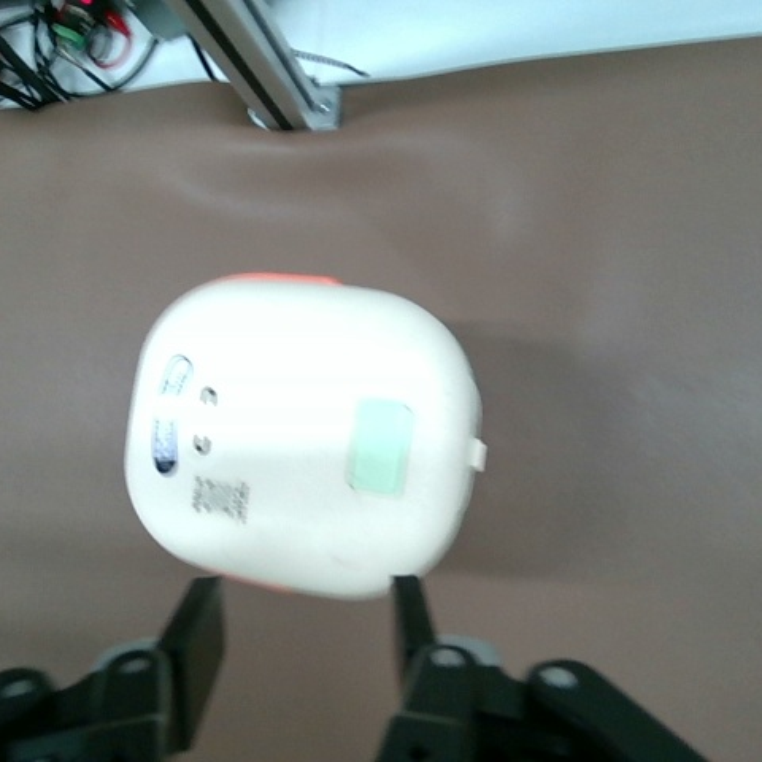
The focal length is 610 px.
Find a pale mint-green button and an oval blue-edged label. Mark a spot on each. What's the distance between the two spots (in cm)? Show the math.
Pale mint-green button: pixel (383, 424), depth ≈ 30.7 cm
Oval blue-edged label: pixel (175, 380), depth ≈ 32.9 cm
Offset in the image plane ≈ 11.3 cm
Depth offset = 32.9 - 30.7 = 2.2 cm
Distance = sqrt(offset in the image plane^2 + depth offset^2) = sqrt(11.3^2 + 2.2^2) = 11.5 cm
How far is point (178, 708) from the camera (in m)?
0.112
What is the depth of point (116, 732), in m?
0.082
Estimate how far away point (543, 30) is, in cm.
48.8
